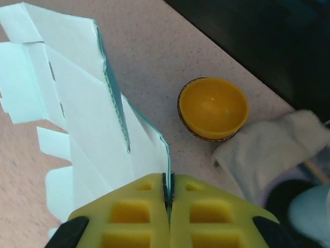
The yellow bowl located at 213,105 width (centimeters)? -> Around 11.6 centimeters.
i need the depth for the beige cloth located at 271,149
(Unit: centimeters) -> Around 44.8 centimeters.
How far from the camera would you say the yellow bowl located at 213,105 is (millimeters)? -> Around 455 millimeters.
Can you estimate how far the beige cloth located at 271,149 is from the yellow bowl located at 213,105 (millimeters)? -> Around 126 millimeters.
